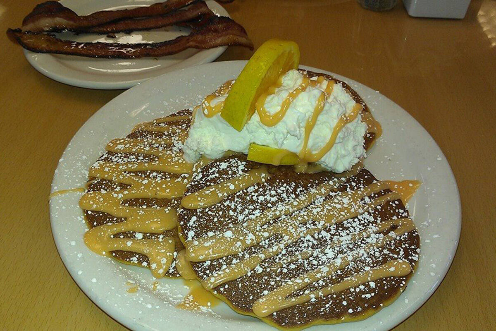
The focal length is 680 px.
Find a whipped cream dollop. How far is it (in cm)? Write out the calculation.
Pixel: (285, 129)
Opposite edges: (189, 133), (364, 123)
Size in the image = sqrt((364 - 189)^2 + (133 - 123)^2) = 175 px
Physical size ≈ 10.0 cm
Distance from the camera = focal length * physical size / size in the image = 680 * 10.0 / 175 = 38.9 cm
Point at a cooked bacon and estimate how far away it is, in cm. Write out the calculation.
Pixel: (156, 49)
Opposite edges: (13, 39), (247, 37)
Size in the image = sqrt((247 - 13)^2 + (39 - 37)^2) = 234 px
Physical size ≈ 17.6 cm
Distance from the camera = focal length * physical size / size in the image = 680 * 17.6 / 234 = 51.1 cm
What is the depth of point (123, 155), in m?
0.413
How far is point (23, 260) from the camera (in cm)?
38.2
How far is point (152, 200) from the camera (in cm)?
38.7
